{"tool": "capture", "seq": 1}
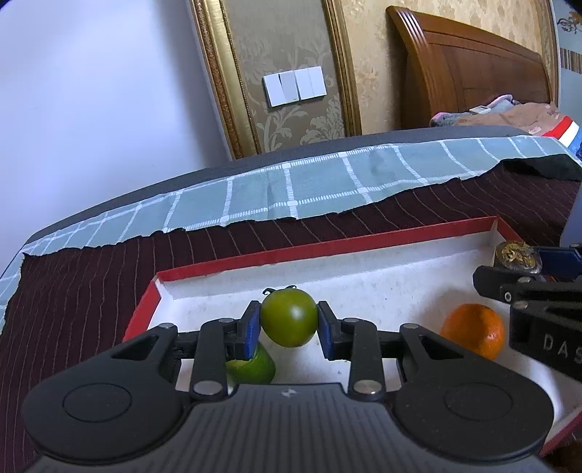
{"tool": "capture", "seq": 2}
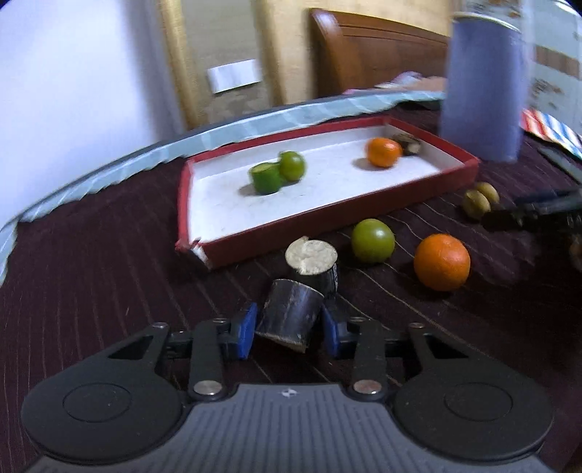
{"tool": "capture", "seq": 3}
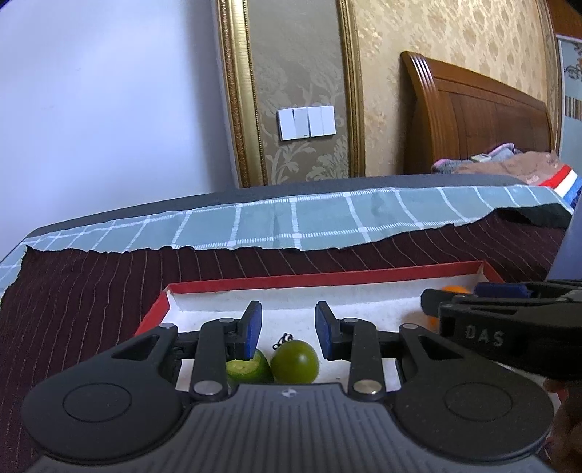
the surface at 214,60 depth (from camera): 24.9 inches
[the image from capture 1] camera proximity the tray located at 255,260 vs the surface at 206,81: the tray located at 255,260
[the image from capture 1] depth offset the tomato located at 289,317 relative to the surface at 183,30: -15.8 inches
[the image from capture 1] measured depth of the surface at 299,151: 18.1 inches
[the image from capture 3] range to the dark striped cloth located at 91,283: 11.7 inches
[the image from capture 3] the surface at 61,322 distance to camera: 9.3 inches
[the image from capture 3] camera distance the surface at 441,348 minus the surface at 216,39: -19.3 inches
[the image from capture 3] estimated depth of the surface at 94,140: 24.4 inches
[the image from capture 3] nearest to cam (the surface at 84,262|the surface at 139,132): the surface at 84,262
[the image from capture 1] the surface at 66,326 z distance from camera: 9.1 inches
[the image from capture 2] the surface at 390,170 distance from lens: 12.0 inches
